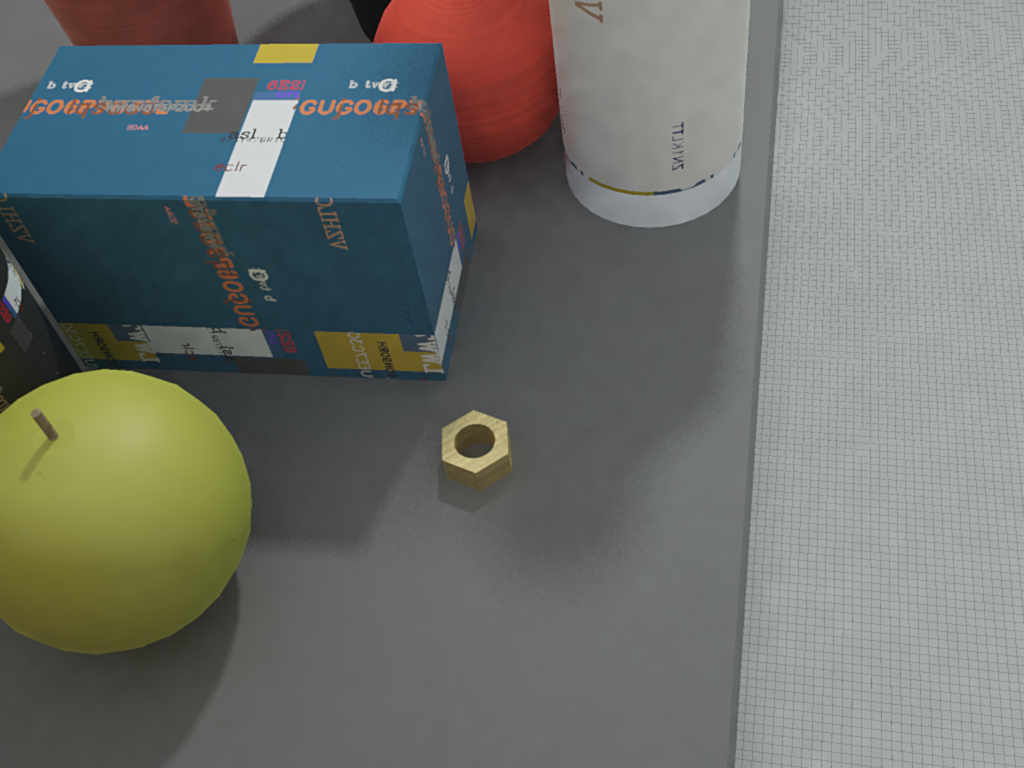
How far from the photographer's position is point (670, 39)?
1.119ft

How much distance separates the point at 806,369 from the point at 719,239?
859mm

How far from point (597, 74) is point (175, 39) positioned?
0.172 metres

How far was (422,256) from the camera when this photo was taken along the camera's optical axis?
33.5 cm

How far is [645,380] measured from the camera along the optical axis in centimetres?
36.4

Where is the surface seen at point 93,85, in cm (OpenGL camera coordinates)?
(-12.5, 8.9, -35.3)

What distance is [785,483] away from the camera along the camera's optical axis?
45.00 inches

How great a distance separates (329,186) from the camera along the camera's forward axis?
315 mm

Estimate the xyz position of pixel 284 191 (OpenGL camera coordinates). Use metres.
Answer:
(-0.061, 0.052, -0.316)

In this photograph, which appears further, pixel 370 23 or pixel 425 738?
pixel 370 23

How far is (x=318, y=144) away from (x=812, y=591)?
2.801 ft

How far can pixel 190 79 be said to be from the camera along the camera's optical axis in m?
0.350

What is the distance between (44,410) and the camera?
294 mm

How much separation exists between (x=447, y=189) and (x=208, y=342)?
89 millimetres

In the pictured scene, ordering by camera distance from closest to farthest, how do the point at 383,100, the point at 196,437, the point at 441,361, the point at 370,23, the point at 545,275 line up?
the point at 196,437 → the point at 383,100 → the point at 441,361 → the point at 545,275 → the point at 370,23

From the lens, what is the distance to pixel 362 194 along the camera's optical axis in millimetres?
312

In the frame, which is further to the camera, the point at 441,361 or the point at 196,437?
the point at 441,361

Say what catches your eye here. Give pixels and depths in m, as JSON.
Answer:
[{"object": "box", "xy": [245, 207], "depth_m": 0.319}]
